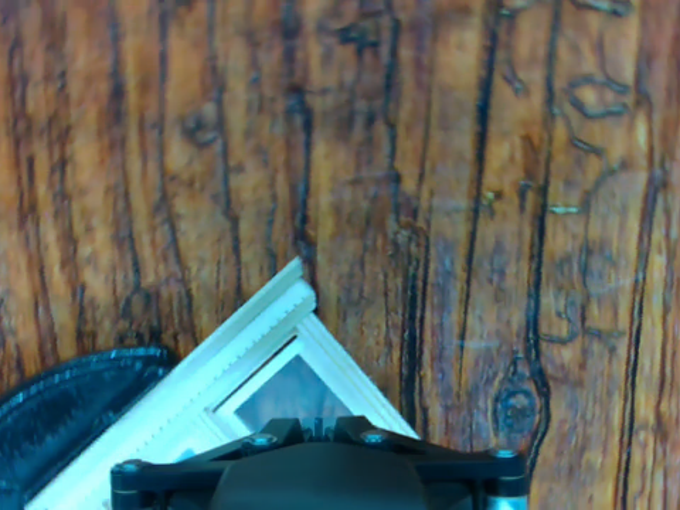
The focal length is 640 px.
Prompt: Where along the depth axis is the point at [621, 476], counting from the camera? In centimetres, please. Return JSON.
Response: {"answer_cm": 29}

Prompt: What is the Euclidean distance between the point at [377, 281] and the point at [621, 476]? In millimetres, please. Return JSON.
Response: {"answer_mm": 141}

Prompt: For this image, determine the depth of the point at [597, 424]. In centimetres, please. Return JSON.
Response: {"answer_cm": 29}

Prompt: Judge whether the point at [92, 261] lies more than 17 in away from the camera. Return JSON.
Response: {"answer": false}

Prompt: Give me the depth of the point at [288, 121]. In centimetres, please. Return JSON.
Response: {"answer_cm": 28}

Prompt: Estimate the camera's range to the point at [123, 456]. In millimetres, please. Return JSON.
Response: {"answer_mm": 274}

